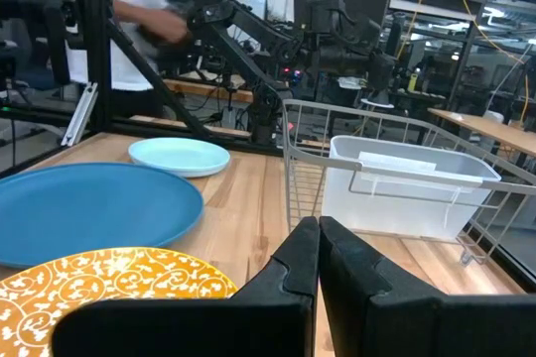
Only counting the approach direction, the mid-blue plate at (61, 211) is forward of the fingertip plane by 26.0 centimetres.
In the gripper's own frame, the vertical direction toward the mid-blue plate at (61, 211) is down.
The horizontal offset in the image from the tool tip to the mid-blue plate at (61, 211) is 30.6 centimetres left.
